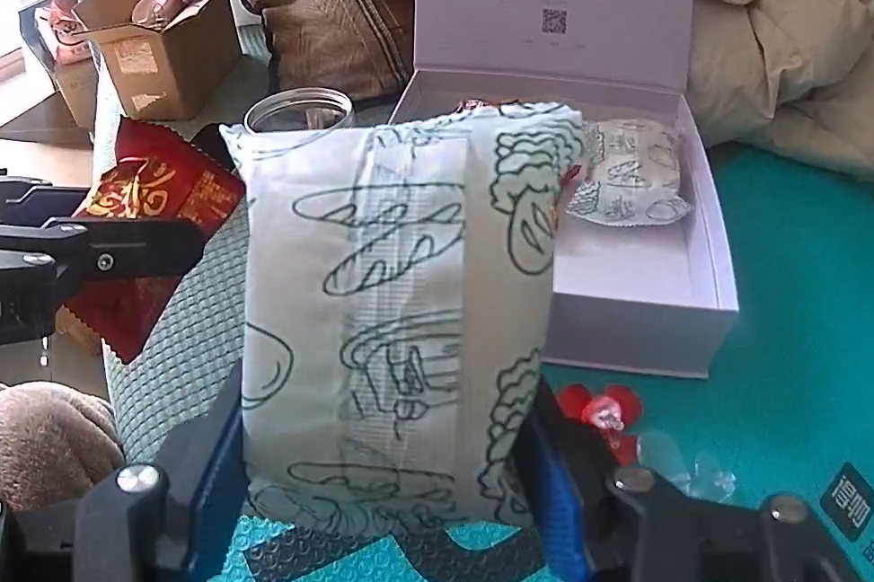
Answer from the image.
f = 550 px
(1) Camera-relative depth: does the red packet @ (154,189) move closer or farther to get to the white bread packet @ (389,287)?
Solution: Closer
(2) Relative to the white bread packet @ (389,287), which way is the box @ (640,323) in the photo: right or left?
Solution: Right
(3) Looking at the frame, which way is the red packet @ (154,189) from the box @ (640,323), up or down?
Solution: Up
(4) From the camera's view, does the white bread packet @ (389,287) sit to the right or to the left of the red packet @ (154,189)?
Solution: Right
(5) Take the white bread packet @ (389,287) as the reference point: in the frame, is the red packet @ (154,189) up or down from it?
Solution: Up
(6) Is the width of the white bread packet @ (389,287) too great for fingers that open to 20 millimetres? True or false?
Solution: True
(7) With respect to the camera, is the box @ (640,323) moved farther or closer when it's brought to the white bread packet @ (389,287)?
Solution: Closer
